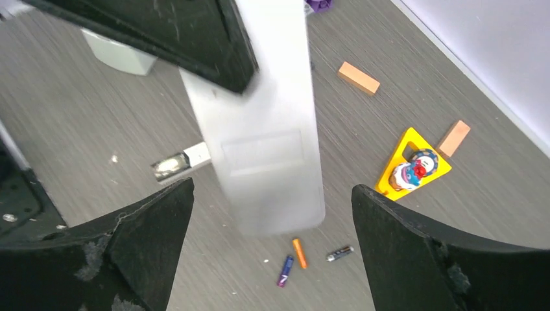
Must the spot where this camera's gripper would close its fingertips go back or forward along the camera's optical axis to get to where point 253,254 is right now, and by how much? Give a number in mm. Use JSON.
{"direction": "forward", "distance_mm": 263}

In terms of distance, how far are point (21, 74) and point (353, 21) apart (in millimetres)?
588

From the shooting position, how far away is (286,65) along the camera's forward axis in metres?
0.114

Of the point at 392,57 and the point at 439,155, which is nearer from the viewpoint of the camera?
the point at 439,155

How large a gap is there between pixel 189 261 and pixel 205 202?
0.086 m

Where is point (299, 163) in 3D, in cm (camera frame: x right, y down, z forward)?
(1.2, 0.4, 14.2)

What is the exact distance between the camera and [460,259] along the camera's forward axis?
0.061 meters

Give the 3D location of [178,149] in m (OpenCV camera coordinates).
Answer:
(-0.155, -0.010, 0.443)

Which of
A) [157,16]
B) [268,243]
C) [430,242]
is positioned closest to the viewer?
[430,242]

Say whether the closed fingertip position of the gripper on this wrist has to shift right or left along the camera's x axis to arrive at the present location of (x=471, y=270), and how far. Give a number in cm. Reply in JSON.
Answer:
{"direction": "right", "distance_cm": 4.4}

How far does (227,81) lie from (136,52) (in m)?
0.394

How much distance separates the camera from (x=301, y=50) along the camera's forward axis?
11.2cm

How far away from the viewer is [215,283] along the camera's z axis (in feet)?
1.299

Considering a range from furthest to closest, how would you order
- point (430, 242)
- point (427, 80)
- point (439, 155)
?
1. point (427, 80)
2. point (439, 155)
3. point (430, 242)

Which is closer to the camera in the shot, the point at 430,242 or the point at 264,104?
the point at 430,242

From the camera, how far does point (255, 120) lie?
127mm

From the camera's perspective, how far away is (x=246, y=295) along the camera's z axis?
0.396 meters

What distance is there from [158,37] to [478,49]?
63.3cm

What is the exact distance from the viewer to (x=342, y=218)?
0.441 metres

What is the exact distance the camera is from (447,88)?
52.9 cm

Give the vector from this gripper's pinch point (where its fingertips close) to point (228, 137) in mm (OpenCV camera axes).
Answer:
(-19, -26, -19)

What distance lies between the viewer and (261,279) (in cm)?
40.4

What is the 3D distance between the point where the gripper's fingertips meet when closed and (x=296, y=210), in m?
0.023

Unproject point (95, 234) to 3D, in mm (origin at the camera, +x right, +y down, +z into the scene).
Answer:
(-50, 22, 77)

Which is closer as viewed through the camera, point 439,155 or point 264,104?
point 264,104

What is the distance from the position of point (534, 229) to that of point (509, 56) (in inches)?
12.05

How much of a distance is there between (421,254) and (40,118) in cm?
55.0
